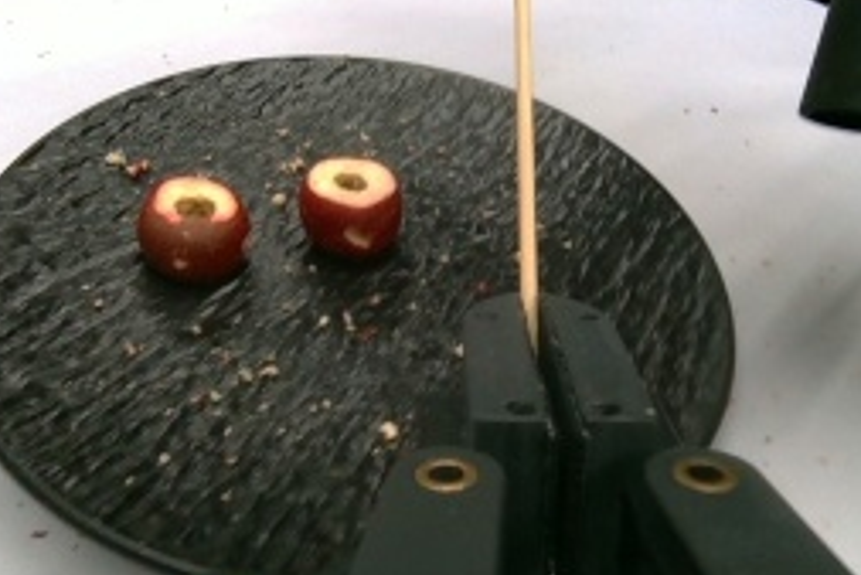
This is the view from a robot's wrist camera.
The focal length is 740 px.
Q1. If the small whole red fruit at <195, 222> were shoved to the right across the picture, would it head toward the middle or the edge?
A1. the middle

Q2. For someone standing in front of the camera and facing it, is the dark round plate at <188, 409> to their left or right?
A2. right

